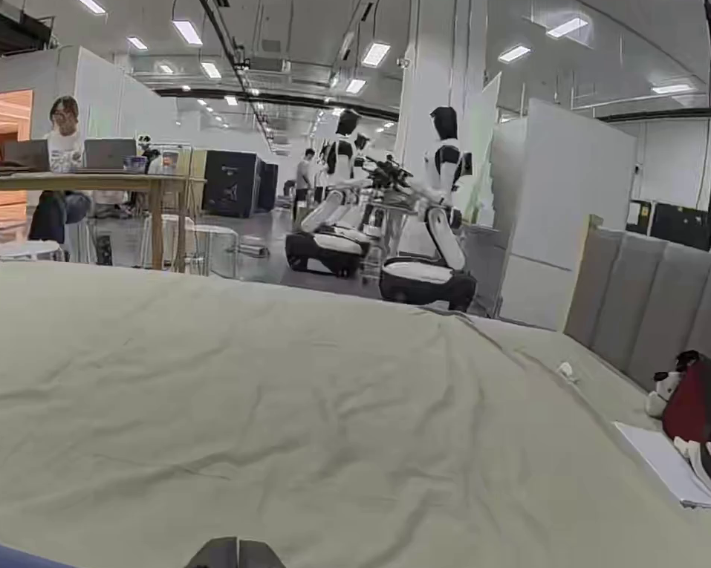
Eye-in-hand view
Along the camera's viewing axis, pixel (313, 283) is 353.1 centimetres out.
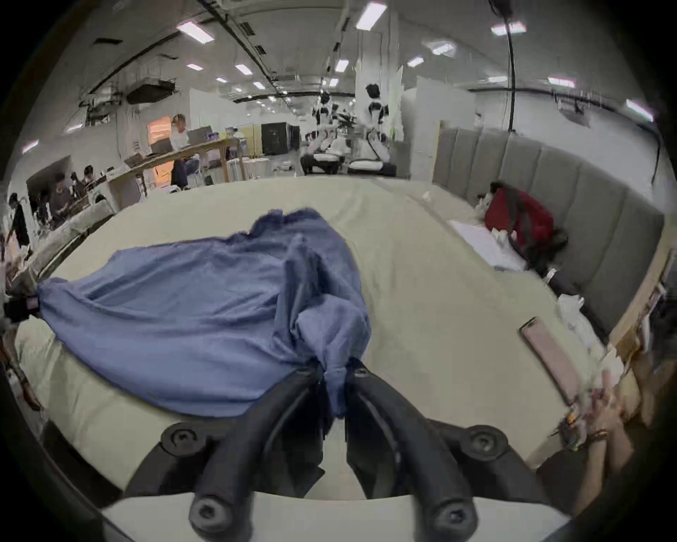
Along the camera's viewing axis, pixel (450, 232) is 46.9 centimetres out.
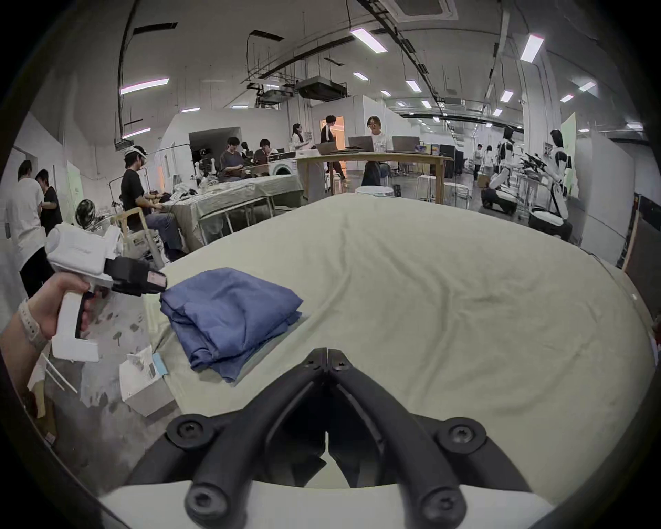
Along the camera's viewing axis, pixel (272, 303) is 26.4 centimetres out.
